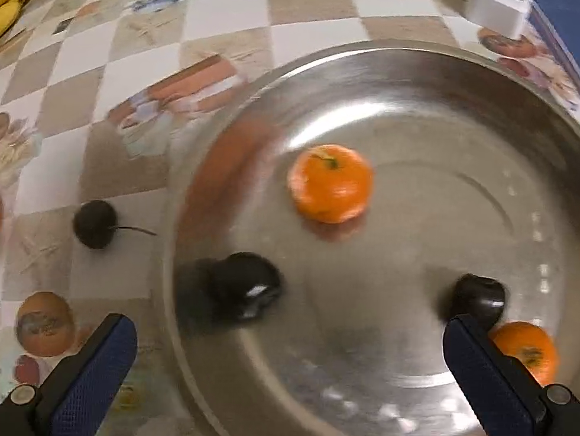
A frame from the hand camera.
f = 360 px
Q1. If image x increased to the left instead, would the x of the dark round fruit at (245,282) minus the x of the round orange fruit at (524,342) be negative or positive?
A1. positive

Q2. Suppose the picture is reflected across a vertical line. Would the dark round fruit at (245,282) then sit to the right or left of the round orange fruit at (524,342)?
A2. right

